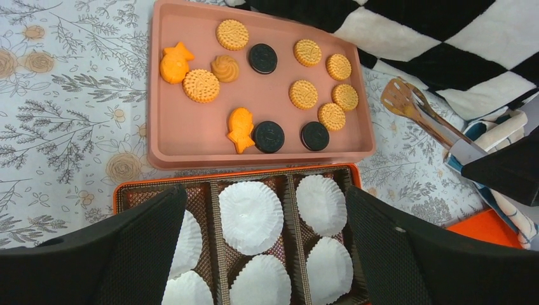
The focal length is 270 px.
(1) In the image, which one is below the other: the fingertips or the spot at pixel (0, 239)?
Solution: The spot at pixel (0, 239).
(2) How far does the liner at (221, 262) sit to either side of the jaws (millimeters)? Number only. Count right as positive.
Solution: -54
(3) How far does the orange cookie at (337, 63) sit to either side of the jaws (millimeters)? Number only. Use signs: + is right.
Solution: +117
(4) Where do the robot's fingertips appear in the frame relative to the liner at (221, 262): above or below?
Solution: Above.
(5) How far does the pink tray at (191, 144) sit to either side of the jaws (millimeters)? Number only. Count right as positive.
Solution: -101
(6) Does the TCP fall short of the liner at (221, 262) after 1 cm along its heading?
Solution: Yes.
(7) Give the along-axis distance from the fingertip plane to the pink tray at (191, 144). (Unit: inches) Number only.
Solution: 6.3
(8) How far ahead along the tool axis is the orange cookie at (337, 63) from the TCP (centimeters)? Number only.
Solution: 34.0
